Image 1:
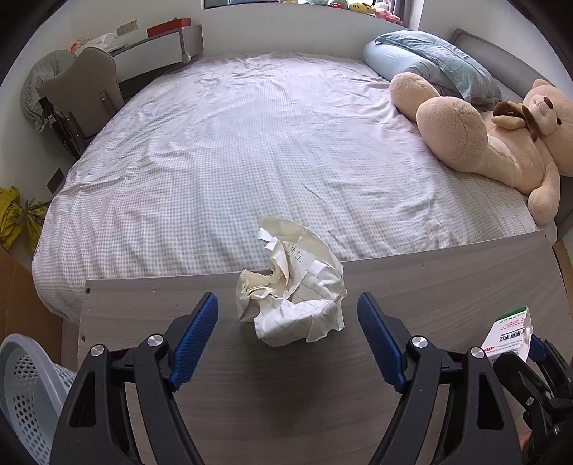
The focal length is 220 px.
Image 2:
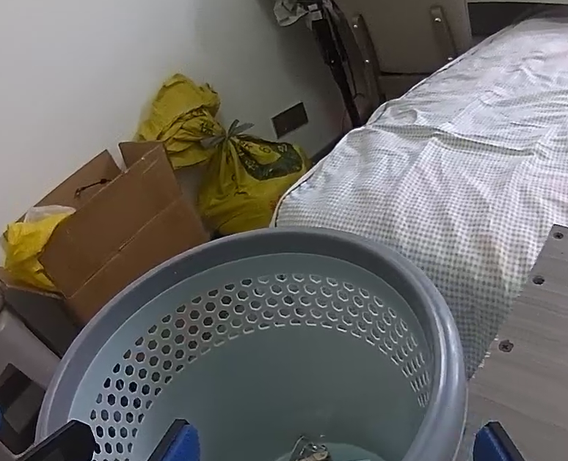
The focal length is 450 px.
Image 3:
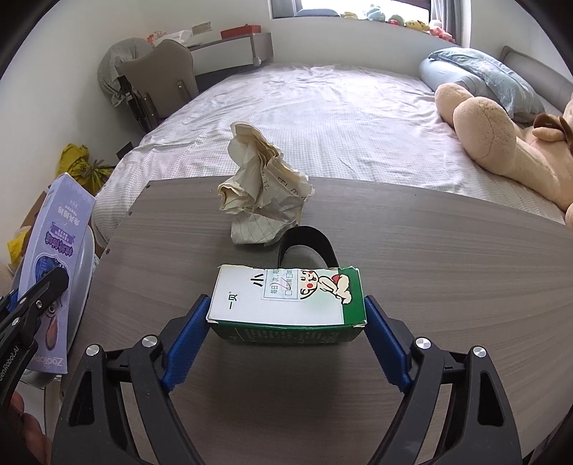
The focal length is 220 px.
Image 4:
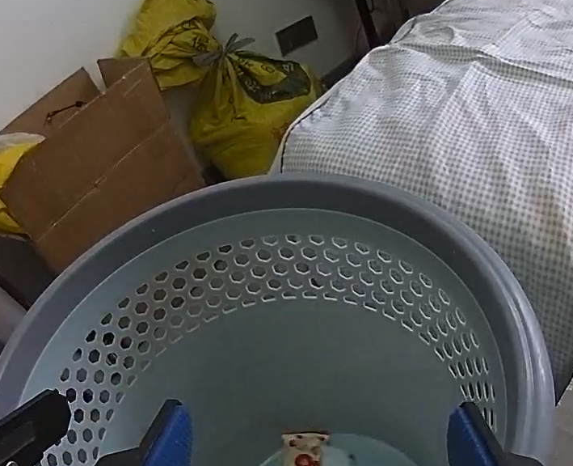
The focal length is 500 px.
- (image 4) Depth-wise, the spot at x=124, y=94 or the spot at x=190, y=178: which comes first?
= spot at x=124, y=94
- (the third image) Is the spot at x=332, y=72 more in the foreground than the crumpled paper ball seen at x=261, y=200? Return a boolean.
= False
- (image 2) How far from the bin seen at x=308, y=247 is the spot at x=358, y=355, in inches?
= 3.9
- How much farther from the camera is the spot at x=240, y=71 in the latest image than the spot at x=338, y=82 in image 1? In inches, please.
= 21.9
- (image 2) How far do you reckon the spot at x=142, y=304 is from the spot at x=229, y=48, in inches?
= 51.8
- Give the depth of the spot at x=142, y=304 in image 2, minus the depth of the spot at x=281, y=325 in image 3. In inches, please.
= 9.4
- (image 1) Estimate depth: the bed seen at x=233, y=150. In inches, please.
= 15.4
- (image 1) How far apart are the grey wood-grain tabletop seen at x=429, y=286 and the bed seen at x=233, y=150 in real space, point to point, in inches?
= 15.4
